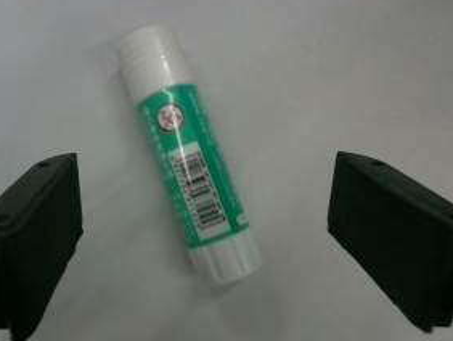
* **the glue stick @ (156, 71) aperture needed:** 2.3 centimeters
